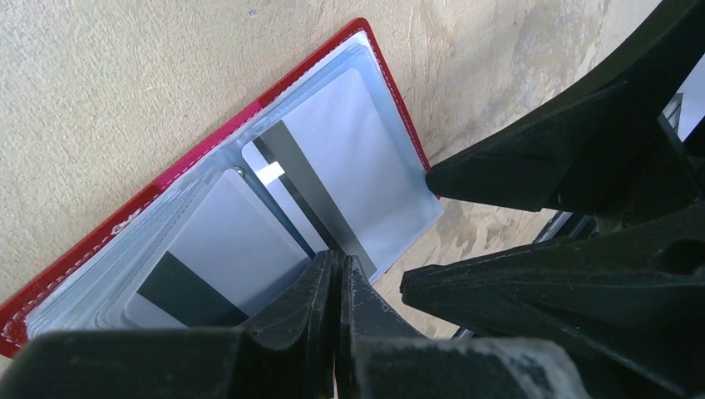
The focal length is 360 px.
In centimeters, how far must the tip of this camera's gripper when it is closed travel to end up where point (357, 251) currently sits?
1.6

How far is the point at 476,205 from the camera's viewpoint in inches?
9.15

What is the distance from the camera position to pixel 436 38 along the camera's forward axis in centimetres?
17.9

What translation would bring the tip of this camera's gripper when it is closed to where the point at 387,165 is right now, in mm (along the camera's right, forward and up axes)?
(21, 13, 40)

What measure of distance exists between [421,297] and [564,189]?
3.28 inches

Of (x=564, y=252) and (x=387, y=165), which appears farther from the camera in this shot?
(x=387, y=165)

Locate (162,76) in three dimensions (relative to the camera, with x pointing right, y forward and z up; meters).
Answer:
(-0.060, 0.110, 0.039)

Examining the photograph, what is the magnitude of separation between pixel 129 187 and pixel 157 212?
0.011 metres

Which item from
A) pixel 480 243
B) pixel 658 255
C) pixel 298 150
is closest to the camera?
pixel 658 255

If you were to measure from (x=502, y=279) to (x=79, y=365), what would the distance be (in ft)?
0.332

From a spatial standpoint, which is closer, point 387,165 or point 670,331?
point 670,331

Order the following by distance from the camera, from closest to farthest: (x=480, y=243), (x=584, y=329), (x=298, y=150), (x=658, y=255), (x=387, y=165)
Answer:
(x=658, y=255), (x=584, y=329), (x=298, y=150), (x=387, y=165), (x=480, y=243)

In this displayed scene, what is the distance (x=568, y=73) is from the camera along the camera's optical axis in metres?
0.273

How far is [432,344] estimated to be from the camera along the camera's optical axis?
0.033 meters

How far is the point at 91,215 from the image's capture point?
10.6cm

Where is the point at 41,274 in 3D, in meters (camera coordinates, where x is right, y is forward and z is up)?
(-0.090, 0.101, -0.021)

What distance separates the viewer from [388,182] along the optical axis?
0.536ft

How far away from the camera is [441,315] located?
4.90 inches

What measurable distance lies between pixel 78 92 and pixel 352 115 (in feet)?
0.292

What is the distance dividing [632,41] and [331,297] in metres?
0.135

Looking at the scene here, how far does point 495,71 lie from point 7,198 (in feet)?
0.743

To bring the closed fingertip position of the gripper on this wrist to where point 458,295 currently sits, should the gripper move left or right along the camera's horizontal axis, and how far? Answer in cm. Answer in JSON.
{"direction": "right", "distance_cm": 4.0}

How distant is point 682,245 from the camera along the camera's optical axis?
0.258ft

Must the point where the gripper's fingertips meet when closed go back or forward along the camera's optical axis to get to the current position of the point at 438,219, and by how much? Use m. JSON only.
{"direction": "forward", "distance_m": 0.063}

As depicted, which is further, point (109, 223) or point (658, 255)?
point (109, 223)

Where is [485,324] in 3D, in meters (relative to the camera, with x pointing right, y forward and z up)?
(0.043, 0.119, -0.041)

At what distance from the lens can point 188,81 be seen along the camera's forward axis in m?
0.114
